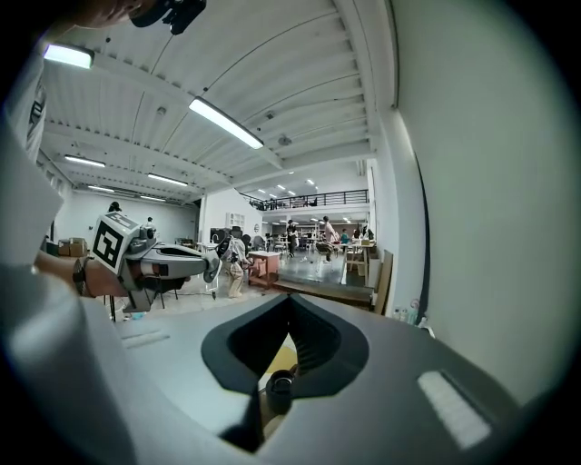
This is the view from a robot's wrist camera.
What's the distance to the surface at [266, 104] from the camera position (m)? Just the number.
1.45
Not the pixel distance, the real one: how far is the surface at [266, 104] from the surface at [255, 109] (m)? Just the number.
0.17
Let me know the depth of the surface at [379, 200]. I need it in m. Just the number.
2.32
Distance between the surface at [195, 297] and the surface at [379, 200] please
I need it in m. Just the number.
3.90
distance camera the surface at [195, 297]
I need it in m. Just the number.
2.09
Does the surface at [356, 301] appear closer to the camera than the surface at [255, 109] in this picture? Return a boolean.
false
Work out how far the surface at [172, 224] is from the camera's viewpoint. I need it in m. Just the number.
4.35
